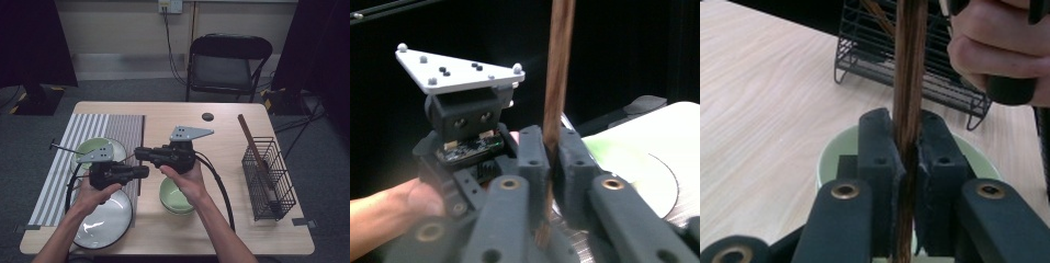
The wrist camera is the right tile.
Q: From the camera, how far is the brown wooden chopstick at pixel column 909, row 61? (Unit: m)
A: 0.08 m.
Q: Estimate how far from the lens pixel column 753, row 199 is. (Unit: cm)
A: 28 cm.
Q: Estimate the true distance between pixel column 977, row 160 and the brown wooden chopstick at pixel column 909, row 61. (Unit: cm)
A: 19 cm.
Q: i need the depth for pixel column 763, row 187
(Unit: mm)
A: 293 mm.
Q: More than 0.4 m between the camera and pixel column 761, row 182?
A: No.
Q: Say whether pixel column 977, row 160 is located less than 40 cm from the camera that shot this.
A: Yes.
